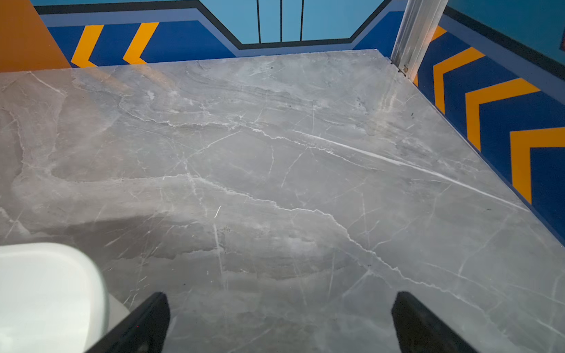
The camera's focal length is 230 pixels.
In this picture, how far from the camera is point (x=167, y=313)? Tell me briefly.

96 millimetres.

Depth of point (x=346, y=225) from the viewer? Tell me briefly.

199 millimetres, roughly.

Find out if point (x=394, y=177) is farther than 100 millimetres from the camera

yep

Using depth, how far is point (x=534, y=4) from point (x=346, y=225)? Answer in a sentence.

My estimate is 304 millimetres.

Is it point (x=548, y=9) or point (x=67, y=269) that's closer to the camera? Answer in a sentence.

I'd say point (x=67, y=269).

